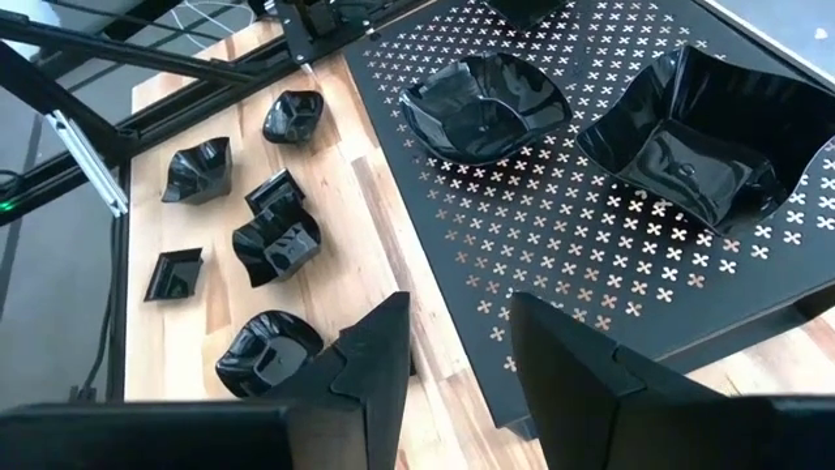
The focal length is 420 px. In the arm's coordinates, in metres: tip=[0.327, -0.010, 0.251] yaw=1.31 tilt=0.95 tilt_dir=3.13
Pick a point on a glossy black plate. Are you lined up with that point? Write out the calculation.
Glossy black plate: pixel (711, 135)
Where the gripper would land if lowered vertically: (524, 389)
Error right in the image ≈ 0.115 m
Error up in the image ≈ 0.123 m
Image right, in the arm's axes = (cos(yaw), sin(yaw)) = (cos(1.31), sin(1.31)) = (0.258, 0.966)
Image up, in the arm's axes = (-sin(yaw), cos(yaw)) = (-0.966, 0.258)
Move = error right × image right + error up × image up = 0.115 × (0.258, 0.966) + 0.123 × (-0.966, 0.258) = (-0.089, 0.143) m
Target = tip + move = (0.327, -0.010) + (-0.089, 0.143) = (0.238, 0.133) m
Length of the move = √((-0.089)² + 0.143²) = 0.168 m
Lined up (within 0.02 m)? 0.168 ≥ 0.02, so no
